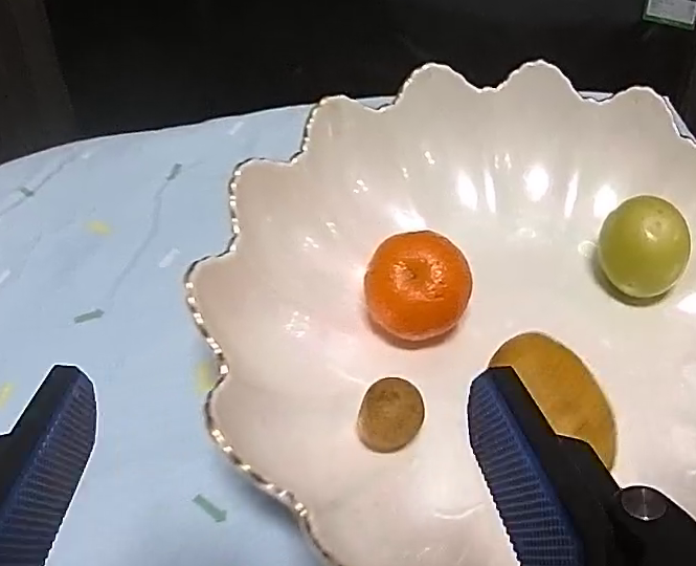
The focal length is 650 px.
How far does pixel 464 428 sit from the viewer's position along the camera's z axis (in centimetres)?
26.1

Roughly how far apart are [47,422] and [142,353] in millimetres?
205

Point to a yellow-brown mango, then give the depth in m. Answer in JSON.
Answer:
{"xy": [562, 388], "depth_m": 0.230}

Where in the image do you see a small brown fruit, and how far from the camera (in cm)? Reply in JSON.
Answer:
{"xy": [391, 414], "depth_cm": 24.2}

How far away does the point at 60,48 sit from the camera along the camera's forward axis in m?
0.57

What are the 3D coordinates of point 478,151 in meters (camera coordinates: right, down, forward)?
(0.070, -0.068, 0.332)

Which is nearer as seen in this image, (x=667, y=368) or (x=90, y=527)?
(x=90, y=527)

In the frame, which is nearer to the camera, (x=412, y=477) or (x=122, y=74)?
(x=412, y=477)

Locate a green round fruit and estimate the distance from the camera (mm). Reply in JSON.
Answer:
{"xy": [643, 246], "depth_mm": 277}

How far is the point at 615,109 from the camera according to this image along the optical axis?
0.32m

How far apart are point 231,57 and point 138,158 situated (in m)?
0.21

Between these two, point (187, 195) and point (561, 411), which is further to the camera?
point (187, 195)

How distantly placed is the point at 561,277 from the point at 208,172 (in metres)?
0.21

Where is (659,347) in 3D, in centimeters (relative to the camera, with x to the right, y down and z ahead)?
(15.0, 3.4, 28.3)

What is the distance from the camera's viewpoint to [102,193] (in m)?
0.36

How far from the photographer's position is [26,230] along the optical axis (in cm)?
33.9

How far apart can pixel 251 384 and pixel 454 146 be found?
0.17m

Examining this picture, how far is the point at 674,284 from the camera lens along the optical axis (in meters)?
0.30

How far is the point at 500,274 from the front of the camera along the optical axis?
31.5 centimetres

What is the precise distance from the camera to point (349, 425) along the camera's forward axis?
0.844 feet

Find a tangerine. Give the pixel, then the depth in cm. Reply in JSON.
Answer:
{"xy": [418, 285], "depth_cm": 26.8}
